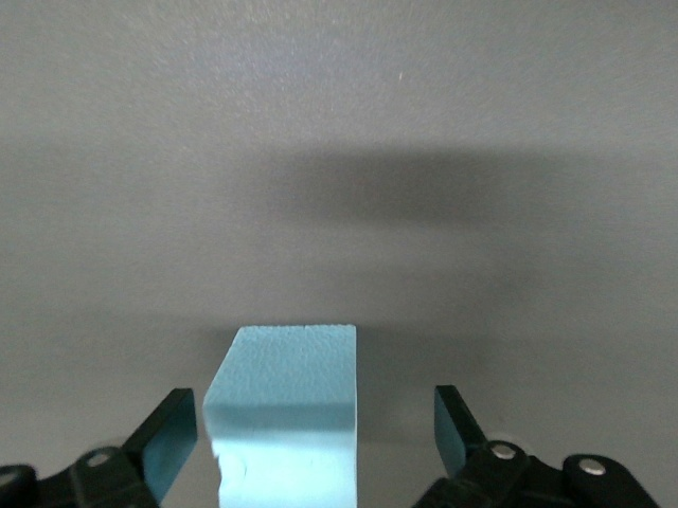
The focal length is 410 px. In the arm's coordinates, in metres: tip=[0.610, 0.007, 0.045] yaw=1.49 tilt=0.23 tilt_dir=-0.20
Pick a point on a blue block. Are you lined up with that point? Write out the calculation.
Blue block: at (283, 407)
Where the gripper would land: (316, 413)
Offset right in the picture ≈ -0.010 m
Offset up in the picture ≈ 0.015 m
Picture right, in the arm's axes = (cos(yaw), sin(yaw)) = (cos(1.49), sin(1.49)) = (0.081, 0.997)
Picture up, in the arm's axes = (-sin(yaw), cos(yaw)) = (-0.997, 0.081)
Move = offset right × picture right + offset up × picture up = -0.010 × (0.081, 0.997) + 0.015 × (-0.997, 0.081) = (-0.016, -0.009) m
Target = tip + move = (0.610, 0.007) + (-0.016, -0.009) = (0.594, -0.002) m
Distance to move = √((-0.016)² + (-0.009)²) = 0.018 m
Lined up (within 0.02 m)? 0.018 < 0.02, so yes
